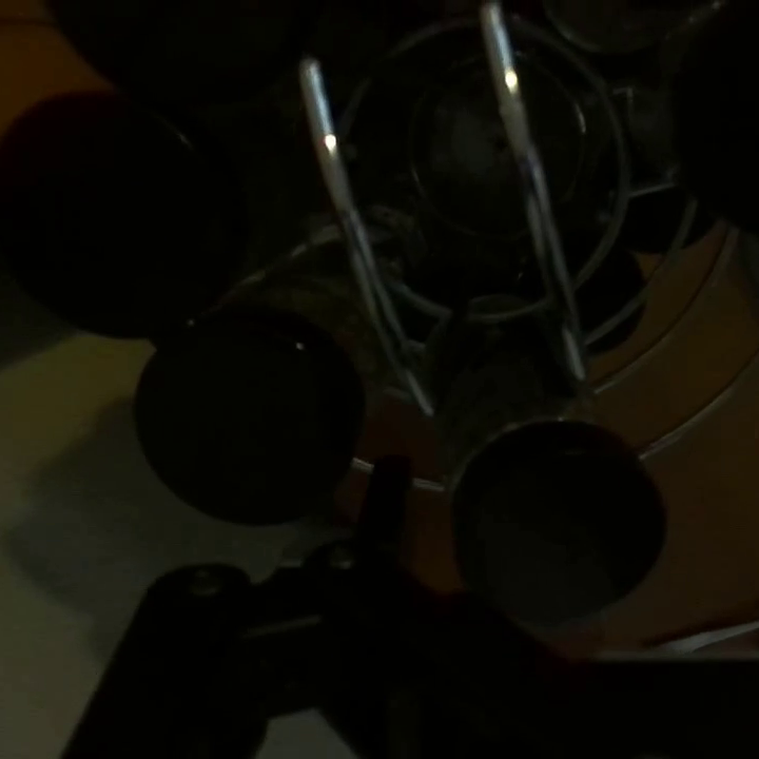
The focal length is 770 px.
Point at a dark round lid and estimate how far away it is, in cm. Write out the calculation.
Location: (250, 393)
Endpoints: (140, 379), (354, 448)
Size in the image = √((354 − 140)² + (448 − 379)²) = 225 px
Real size ≈ 4.4 cm
Depth = focal length × real size / size in the image = 770 × 4.4 / 225 = 15.1 cm
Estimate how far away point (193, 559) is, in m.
0.351
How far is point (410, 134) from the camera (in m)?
0.311
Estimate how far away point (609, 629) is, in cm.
44.6
